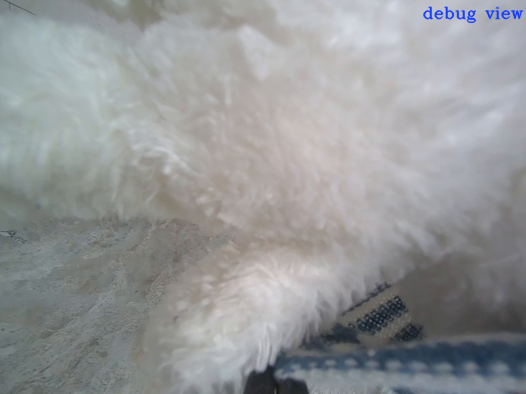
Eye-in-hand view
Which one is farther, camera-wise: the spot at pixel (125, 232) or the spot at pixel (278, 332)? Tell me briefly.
Probably the spot at pixel (125, 232).
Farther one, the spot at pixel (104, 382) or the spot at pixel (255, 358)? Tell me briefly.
the spot at pixel (104, 382)
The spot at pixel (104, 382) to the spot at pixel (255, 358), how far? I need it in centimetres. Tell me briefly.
My estimate is 20.8 centimetres.
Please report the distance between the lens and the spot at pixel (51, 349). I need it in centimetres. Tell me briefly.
Somewhere near 19.1 centimetres.
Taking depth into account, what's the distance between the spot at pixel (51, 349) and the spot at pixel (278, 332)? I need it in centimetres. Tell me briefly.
Roughly 22.8 centimetres in a straight line.
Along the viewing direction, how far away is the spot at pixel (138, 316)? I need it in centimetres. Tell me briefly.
Depth: 23.9 centimetres.
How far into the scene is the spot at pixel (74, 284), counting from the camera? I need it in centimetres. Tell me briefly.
23.0 centimetres from the camera.
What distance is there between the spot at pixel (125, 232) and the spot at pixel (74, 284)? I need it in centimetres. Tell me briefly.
That's roughly 7.7 centimetres.
